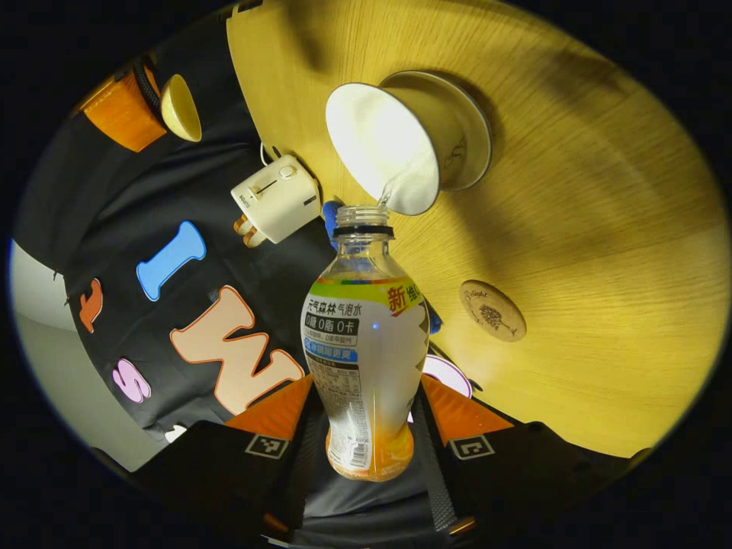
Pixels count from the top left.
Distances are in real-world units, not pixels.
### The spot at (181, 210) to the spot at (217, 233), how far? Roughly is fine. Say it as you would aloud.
seventeen centimetres

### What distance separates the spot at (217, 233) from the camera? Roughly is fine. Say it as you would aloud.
sixty-three centimetres

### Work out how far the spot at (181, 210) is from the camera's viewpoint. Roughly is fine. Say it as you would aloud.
fifty-eight centimetres

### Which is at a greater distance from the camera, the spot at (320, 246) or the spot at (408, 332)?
the spot at (320, 246)

